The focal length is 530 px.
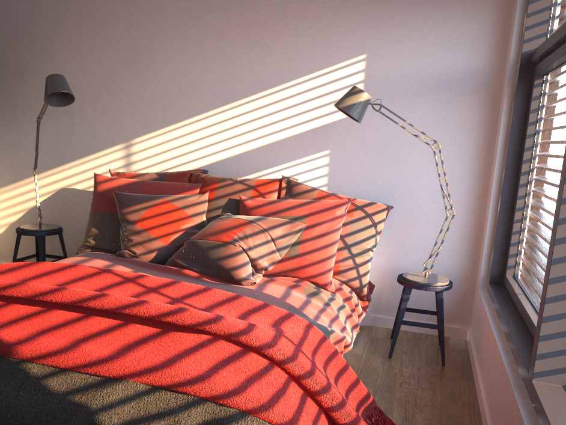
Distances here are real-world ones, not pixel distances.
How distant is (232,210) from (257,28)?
4.26ft

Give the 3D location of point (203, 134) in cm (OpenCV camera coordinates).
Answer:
(-58, -58, 398)

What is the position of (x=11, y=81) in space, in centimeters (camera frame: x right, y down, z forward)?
(-219, -105, 436)

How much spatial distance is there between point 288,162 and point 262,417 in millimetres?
2398

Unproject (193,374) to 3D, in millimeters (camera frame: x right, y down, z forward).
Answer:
(-299, 537, 1741)

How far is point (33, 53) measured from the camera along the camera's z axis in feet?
14.0

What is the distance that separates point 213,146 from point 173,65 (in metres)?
0.66

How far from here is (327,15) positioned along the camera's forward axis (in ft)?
12.0

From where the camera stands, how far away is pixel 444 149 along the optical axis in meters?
3.54

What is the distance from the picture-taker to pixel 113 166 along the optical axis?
4211mm

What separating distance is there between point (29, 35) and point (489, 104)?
3.48 meters

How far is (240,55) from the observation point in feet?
12.6

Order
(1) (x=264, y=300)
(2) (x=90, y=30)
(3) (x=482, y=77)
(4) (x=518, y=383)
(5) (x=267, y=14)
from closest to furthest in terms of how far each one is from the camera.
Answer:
1. (4) (x=518, y=383)
2. (1) (x=264, y=300)
3. (3) (x=482, y=77)
4. (5) (x=267, y=14)
5. (2) (x=90, y=30)

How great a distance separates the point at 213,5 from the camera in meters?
3.84

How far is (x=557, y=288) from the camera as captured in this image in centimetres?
185

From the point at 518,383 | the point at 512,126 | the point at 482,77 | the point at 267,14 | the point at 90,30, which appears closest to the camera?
the point at 518,383

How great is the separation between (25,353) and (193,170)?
7.09 ft

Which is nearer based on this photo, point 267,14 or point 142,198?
point 142,198

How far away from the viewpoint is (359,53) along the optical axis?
3618 mm

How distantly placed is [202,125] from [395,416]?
246cm

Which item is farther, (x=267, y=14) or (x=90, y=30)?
(x=90, y=30)

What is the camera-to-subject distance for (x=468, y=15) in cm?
342
